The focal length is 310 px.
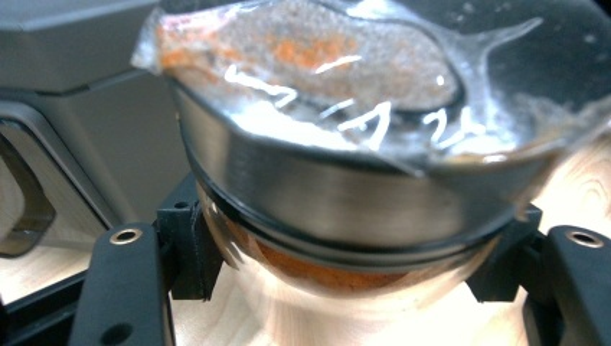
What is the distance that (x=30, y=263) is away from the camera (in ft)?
0.603

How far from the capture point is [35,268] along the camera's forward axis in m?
0.181

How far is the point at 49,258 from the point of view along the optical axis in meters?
0.187
